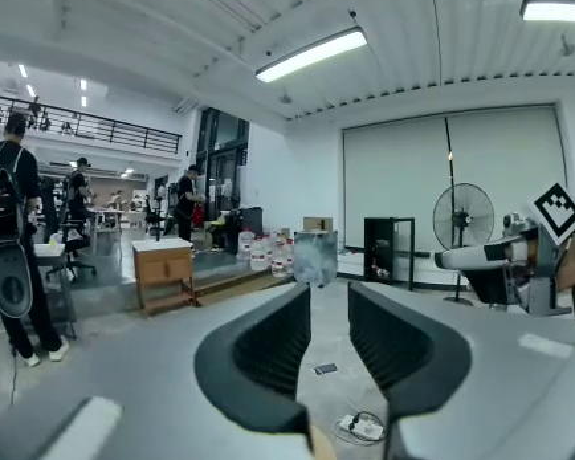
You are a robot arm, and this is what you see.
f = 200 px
I'd like the distance from the camera to the spot at pixel (421, 129).

2.37 m or so.

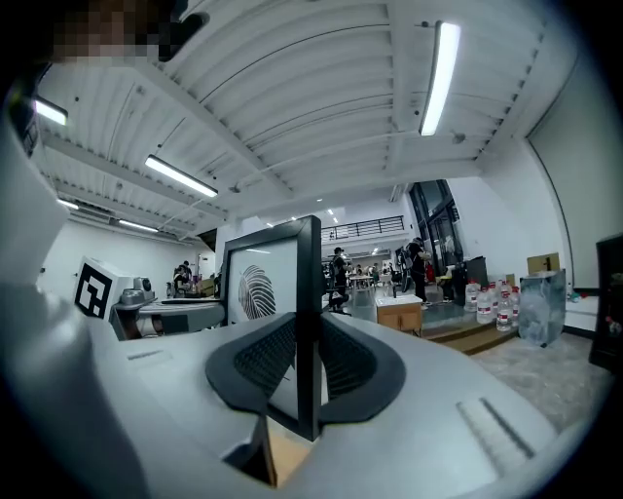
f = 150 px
I'd like the distance from the camera to the spot at pixel (245, 190).

2.74 m or so.

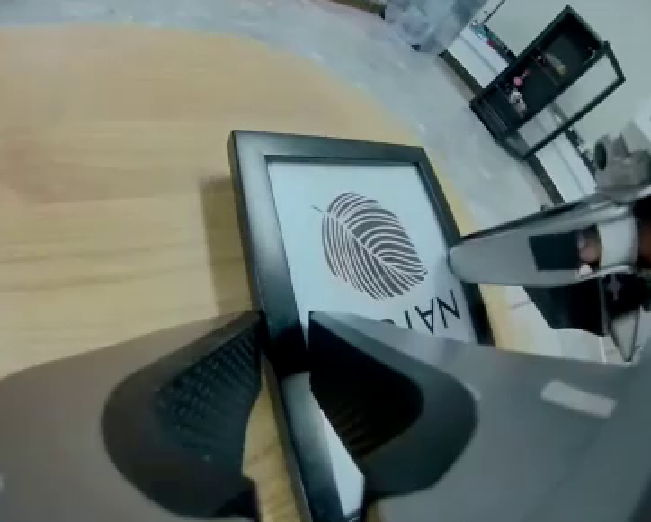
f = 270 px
I'd like the distance from the camera to the spot at pixel (277, 9).

1.05 m or so.

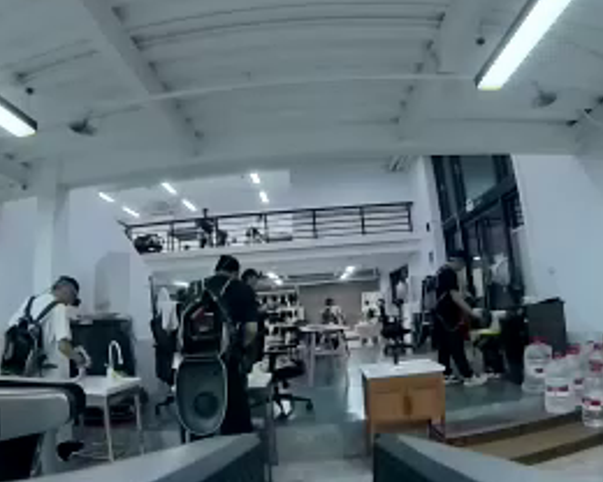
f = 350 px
I'd like the distance from the camera to the spot at pixel (209, 156).

3.18 m or so.

